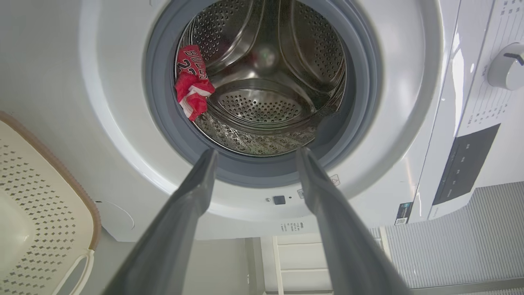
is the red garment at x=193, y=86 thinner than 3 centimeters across no
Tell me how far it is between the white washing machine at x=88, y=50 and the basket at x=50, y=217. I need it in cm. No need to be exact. They're about 33 centimeters apart.
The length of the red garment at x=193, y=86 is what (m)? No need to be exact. I make the red garment at x=193, y=86 about 0.12 meters.
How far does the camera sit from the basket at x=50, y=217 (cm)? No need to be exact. 37 centimeters from the camera.
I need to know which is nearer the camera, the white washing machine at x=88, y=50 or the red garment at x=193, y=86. The white washing machine.
